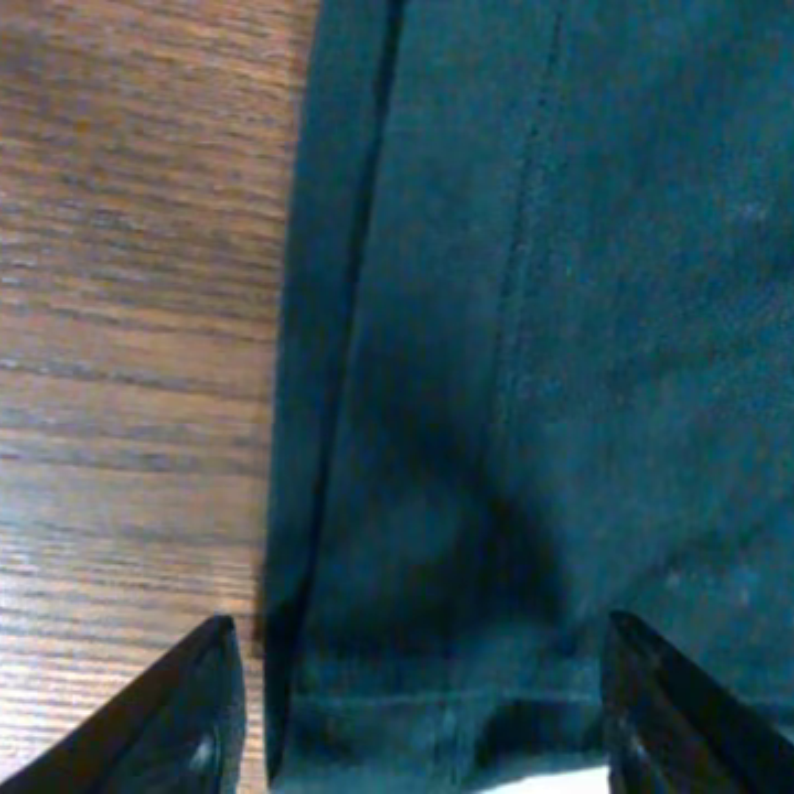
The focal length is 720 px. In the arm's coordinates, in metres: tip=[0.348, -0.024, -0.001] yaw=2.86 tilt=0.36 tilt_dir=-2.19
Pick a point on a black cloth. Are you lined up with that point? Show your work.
Black cloth: pixel (706, 342)
Going straight down, the gripper lands at: (411, 615)
Gap right in the image ≈ 0.044 m
Gap up in the image ≈ 0.041 m
Image right, in the arm's axes = (cos(yaw), sin(yaw)) = (cos(2.86), sin(2.86)) = (-0.961, 0.278)
Image up, in the arm's axes = (-sin(yaw), cos(yaw)) = (-0.278, -0.961)
Move = gap right × image right + gap up × image up = 0.044 × (-0.961, 0.278) + 0.041 × (-0.278, -0.961) = (-0.054, -0.027) m
New position = tip + move = (0.348, -0.024) + (-0.054, -0.027) = (0.294, -0.051) m
Distance to move = √((-0.054)² + (-0.027)²) = 0.060 m
Lined up (within 0.02 m)? 0.060 ≥ 0.02, so no
